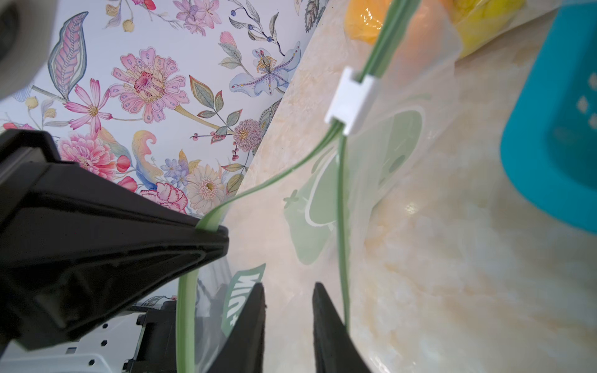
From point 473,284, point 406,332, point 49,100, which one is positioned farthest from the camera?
point 49,100

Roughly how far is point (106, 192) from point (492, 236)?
0.804ft

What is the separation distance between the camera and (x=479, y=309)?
15.3 centimetres

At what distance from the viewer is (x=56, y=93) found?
41.7 cm

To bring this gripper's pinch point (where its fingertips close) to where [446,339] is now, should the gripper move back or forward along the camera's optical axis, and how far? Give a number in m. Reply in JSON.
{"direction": "forward", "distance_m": 0.066}

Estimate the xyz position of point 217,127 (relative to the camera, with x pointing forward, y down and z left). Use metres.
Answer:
(0.574, -0.132, 0.203)

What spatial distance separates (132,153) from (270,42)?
44.1 centimetres

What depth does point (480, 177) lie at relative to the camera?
0.179 m

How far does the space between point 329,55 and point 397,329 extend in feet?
1.500

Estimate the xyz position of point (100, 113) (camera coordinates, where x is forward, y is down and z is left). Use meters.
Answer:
(0.456, -0.132, 0.419)

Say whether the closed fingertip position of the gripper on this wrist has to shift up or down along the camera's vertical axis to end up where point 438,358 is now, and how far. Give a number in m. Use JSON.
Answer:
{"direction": "down", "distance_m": 0.079}

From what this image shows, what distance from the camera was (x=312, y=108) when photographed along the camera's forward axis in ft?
1.415

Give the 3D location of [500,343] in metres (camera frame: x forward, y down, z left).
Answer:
(0.141, 0.104, -0.141)

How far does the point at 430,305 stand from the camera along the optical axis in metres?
0.176

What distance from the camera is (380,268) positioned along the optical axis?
0.217m

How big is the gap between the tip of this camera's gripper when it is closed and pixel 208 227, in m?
0.050

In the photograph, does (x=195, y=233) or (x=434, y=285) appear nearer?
(x=195, y=233)

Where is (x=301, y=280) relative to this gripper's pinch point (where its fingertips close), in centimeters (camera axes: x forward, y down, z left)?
(20.0, 8.3, -1.4)

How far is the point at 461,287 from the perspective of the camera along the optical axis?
165 millimetres

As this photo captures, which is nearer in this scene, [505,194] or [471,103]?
[505,194]

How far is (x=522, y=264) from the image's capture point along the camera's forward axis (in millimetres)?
145

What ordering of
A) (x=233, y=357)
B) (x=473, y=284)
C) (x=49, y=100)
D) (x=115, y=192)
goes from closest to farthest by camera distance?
(x=233, y=357)
(x=115, y=192)
(x=473, y=284)
(x=49, y=100)

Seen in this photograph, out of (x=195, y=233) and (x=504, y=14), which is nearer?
(x=195, y=233)

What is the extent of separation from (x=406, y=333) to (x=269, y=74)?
600mm

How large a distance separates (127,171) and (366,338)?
585 millimetres

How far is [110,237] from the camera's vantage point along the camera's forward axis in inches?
2.88

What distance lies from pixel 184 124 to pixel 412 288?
1.856 feet
